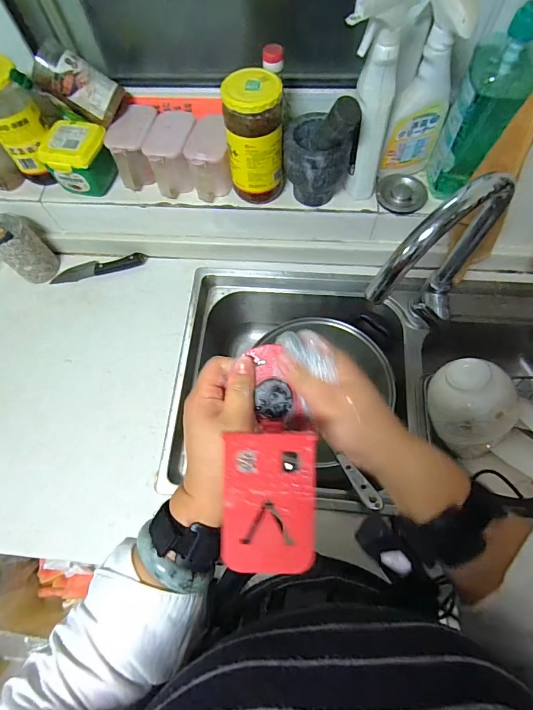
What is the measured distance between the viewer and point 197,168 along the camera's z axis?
1.950 feet

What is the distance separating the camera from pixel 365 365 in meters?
0.734

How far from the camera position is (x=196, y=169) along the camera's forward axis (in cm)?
59.7

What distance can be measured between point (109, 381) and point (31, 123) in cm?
43.8

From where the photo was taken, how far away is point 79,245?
2.633 feet

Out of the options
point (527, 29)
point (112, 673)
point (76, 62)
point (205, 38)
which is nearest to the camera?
point (112, 673)

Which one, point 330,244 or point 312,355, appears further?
point 330,244

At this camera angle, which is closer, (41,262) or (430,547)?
(430,547)

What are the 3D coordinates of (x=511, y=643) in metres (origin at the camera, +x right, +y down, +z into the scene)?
(0.165, 0.194, 0.255)

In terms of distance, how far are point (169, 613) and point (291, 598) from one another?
0.111 metres

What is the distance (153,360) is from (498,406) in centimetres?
57.7

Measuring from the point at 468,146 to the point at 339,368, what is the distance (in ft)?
1.651

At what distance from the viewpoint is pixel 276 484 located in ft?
0.801

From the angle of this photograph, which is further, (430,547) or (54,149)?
(54,149)

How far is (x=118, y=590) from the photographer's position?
283mm

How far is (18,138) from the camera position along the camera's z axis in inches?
24.47

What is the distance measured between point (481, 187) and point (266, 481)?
1.187 ft

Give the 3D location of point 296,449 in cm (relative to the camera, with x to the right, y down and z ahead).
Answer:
(1.9, 6.1, 24.3)

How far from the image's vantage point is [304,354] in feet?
0.975

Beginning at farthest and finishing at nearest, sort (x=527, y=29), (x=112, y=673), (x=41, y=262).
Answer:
(x=41, y=262)
(x=527, y=29)
(x=112, y=673)

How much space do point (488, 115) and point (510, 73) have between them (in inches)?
1.95

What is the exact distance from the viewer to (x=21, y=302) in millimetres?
763

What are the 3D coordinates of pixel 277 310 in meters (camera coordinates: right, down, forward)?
(0.024, -0.096, 0.831)
